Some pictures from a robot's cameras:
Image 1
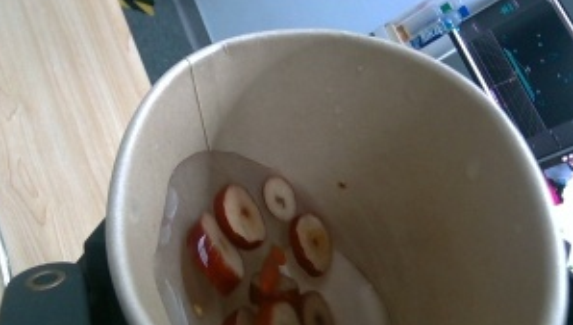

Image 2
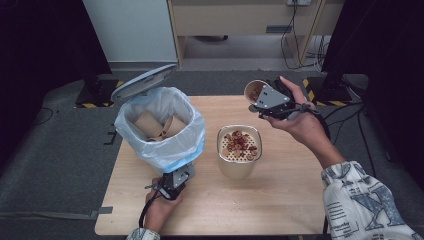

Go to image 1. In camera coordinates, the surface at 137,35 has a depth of 1.51 metres.
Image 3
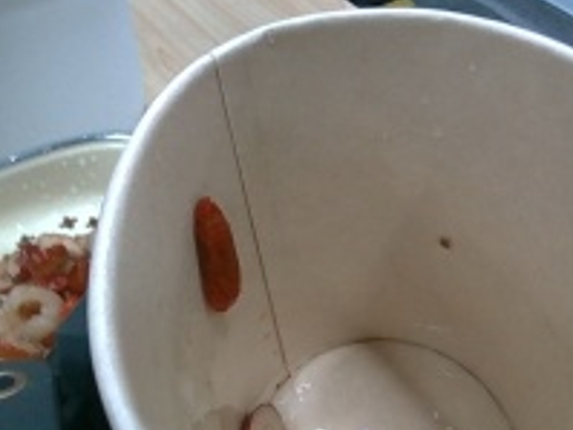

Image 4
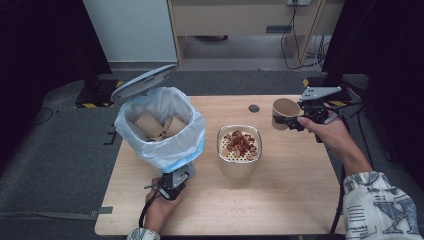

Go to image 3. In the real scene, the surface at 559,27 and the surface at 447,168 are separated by 1.67 metres, point to point.
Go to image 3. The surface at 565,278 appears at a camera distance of 0.11 metres.
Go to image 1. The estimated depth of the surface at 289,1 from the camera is 1.55 metres.
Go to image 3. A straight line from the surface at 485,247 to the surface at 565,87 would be 0.05 metres long.
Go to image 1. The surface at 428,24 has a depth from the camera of 1.43 metres.
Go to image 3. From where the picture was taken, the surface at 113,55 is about 0.40 metres away.
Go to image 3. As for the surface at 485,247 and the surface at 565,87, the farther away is the surface at 485,247.
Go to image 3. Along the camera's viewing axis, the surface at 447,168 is 0.12 metres out.
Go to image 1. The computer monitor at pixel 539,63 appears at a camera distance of 1.49 metres.
